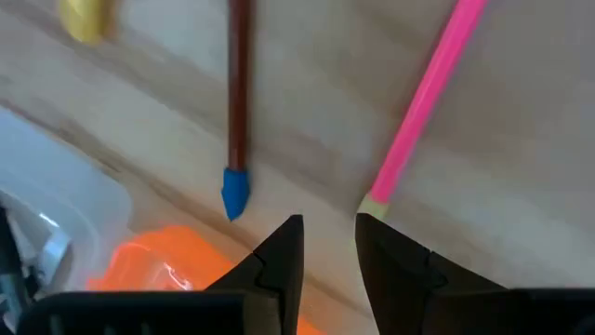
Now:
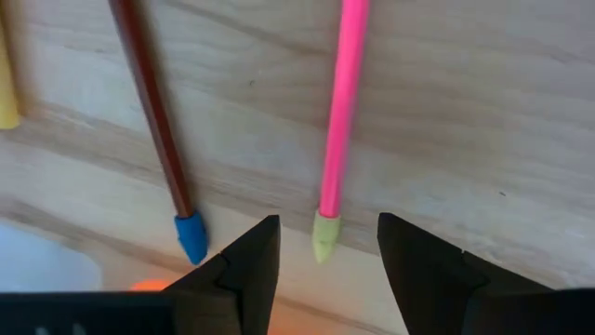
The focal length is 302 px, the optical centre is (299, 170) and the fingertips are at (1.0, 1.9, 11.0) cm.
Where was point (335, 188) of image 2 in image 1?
[393, 175]
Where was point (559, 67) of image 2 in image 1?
out of view
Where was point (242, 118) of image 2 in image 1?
[319, 87]
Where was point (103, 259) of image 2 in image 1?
[136, 194]
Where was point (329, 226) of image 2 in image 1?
[377, 211]
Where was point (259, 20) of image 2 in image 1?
out of view
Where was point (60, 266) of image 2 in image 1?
[94, 193]
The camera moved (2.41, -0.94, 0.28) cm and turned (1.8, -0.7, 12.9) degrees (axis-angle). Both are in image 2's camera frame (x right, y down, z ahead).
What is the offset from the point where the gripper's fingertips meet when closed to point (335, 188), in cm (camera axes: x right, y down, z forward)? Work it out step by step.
Match in image 1: (393, 175)
Lens distortion: small
Without the rotation = (393, 175) rotated by (-1.8, 0.7, -12.9) degrees = (397, 163)
Shift in x = 397 - 335 = 62 px
Pixels from centre = 397 - 299 = 98 px
Depth = (focal length × move right - pixels from centre × move ahead) / shift = (302 × 2.41 - 98 × 0.28) / 62 = (727.82 - 27.44) / 62 = 700.38 / 62 = 11.3 cm
Right of the camera = (x - centre x) × depth / focal length = (335 - 299) × 11.3 / 302 = 1.3 cm
Down from the camera = (y - centre y) × depth / focal length = (188 - 170) × 11.3 / 302 = 0.7 cm
Offset = (right, down, depth) - fingertips = (1.3, 0.7, 11.3) - (1.0, 1.9, 11.0) = (0.3, -1.2, 0.3) cm
Between the fingers? maybe
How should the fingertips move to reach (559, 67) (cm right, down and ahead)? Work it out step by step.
Match in image 1: out of view, so can't triangulate
Depth ≈ 9.5 cm
Right of the camera = (x - centre x) × depth / focal length = (559 - 299) × 9.5 / 302 = 8.2 cm
Down from the camera = (y - centre y) × depth / focal length = (67 - 170) × 9.5 / 302 = -3.2 cm
Offset = (right, down, depth) - fingertips = (8.2, -3.2, 9.5) - (1.0, 1.9, 11.0) = (7.2, -5.1, -1.5) cm
Between the fingers? no
